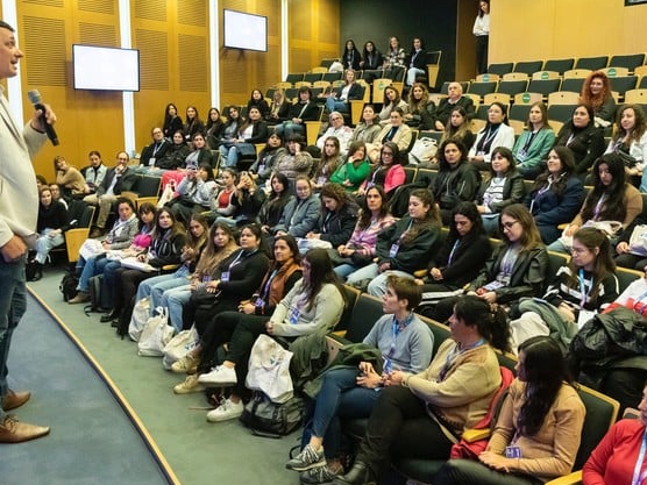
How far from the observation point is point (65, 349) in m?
3.96

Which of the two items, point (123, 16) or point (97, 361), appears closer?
point (97, 361)

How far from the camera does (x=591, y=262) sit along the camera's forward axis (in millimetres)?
2972

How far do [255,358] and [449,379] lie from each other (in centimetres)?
121

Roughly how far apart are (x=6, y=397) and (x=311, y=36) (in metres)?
11.7

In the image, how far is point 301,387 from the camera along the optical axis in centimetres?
325

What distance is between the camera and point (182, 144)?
30.0ft

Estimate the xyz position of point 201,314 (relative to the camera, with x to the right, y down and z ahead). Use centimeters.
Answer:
(-78, 46, 409)

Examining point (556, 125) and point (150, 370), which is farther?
point (556, 125)

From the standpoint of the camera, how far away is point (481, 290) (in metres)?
3.43

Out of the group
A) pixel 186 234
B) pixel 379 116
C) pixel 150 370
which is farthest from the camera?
pixel 379 116

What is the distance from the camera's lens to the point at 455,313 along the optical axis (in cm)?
251

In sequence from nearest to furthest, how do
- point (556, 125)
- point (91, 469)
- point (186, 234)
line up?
1. point (91, 469)
2. point (186, 234)
3. point (556, 125)

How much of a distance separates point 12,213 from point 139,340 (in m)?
2.33

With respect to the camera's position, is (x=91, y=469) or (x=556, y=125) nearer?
(x=91, y=469)

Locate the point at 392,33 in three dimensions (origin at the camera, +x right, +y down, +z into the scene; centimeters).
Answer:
(150, -453, 1313)

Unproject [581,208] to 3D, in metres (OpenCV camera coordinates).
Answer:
(1.73, -0.23, 4.08)

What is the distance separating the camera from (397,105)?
757 cm

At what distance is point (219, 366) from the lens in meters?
3.59

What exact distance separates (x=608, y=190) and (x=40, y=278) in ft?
17.2

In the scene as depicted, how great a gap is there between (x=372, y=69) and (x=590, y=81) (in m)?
7.10

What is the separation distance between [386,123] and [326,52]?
295 inches

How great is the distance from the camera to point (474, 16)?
12496 mm
